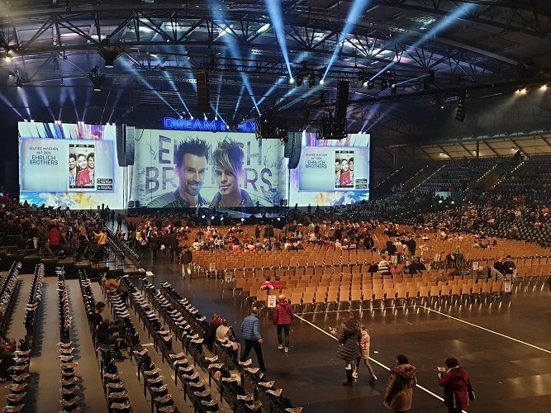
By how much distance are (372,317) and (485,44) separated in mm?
19049

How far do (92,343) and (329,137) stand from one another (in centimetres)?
1659

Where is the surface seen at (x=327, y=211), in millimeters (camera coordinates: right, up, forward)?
(4112, -359, 42242)

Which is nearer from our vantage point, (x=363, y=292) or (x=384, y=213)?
(x=363, y=292)

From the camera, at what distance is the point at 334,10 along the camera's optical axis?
21.8 meters

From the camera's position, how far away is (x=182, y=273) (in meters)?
18.6

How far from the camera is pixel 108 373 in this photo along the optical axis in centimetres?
727

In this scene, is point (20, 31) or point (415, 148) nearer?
point (20, 31)

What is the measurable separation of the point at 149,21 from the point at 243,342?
1550cm

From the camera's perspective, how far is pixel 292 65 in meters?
30.3

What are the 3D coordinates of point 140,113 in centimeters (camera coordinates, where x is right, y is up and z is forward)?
(-978, 675, 3876)

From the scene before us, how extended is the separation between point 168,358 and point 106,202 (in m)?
29.0

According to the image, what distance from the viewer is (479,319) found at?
44.1 feet

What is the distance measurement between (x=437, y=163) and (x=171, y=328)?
41.9 m

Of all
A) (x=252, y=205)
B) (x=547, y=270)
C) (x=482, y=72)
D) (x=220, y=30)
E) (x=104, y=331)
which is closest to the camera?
(x=104, y=331)

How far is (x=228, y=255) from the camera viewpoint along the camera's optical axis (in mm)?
19741

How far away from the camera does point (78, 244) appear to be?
60.3 ft

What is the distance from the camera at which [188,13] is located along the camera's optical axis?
850 inches

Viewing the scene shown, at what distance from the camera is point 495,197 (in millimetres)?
36989

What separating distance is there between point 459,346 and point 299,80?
15809 mm

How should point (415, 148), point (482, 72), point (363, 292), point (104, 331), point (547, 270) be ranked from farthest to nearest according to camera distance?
point (415, 148)
point (482, 72)
point (547, 270)
point (363, 292)
point (104, 331)

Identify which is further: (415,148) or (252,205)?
(415,148)

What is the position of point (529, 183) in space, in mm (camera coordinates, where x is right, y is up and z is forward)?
(17220, 1538, 36250)
